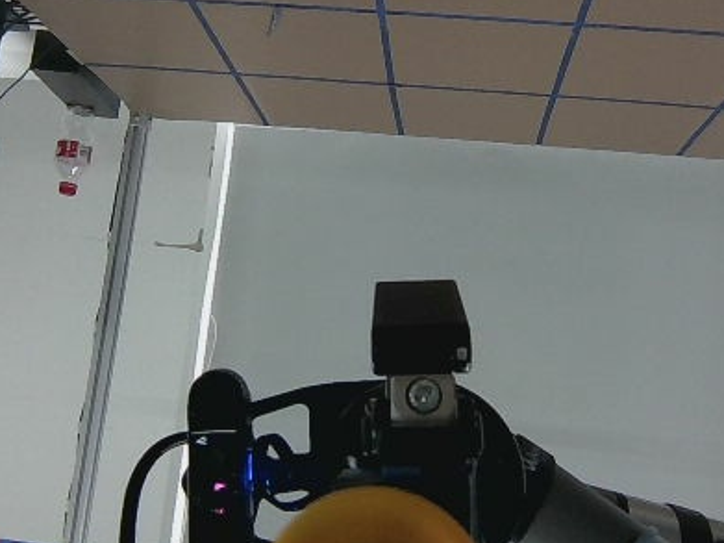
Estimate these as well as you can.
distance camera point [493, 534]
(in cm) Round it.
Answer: 35 cm
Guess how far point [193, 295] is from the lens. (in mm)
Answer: 2630 mm
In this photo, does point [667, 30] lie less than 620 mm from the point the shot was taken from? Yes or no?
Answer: no
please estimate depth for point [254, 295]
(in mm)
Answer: 2611 mm
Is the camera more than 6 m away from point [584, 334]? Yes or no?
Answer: no
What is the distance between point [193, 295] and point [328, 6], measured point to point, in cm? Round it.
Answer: 170 cm
